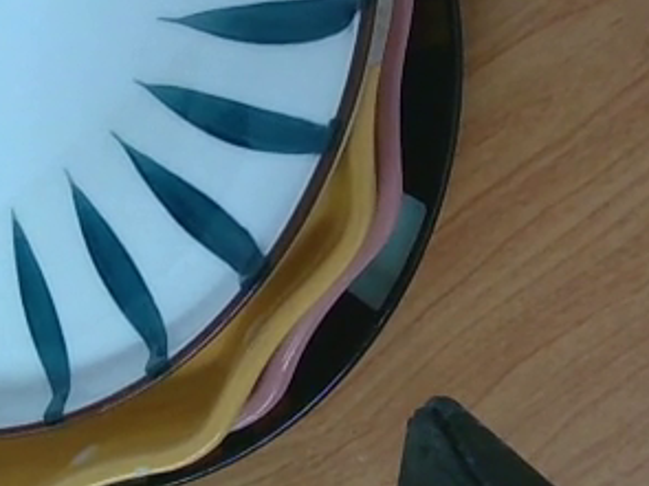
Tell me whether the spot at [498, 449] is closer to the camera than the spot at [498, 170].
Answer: yes
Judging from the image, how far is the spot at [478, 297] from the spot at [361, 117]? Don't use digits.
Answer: three inches
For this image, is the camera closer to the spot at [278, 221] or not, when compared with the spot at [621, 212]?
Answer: yes
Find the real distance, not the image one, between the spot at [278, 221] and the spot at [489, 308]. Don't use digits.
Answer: three inches
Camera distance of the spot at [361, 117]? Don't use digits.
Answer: six inches
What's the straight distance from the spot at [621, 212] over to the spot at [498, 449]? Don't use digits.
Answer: six inches
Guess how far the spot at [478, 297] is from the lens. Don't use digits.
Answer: nine inches
